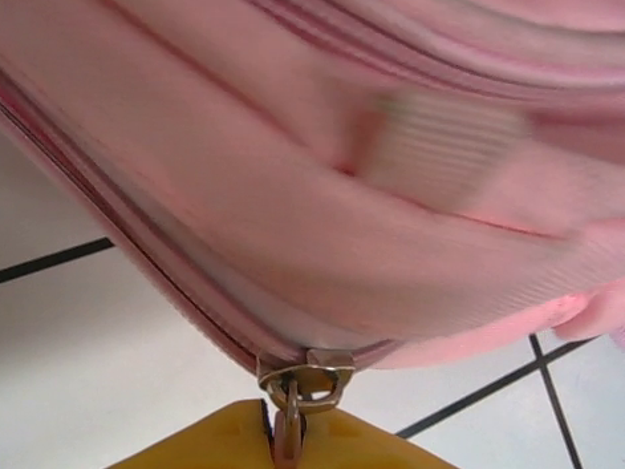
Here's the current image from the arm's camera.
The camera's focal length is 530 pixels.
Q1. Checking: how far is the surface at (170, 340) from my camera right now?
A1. The surface at (170, 340) appears at a camera distance of 6.6 inches.

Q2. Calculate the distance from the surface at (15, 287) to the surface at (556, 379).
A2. The 3D distance between the surface at (15, 287) and the surface at (556, 379) comes to 8.2 inches.

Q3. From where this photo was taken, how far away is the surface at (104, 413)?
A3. The surface at (104, 413) has a depth from the camera of 6.2 inches.

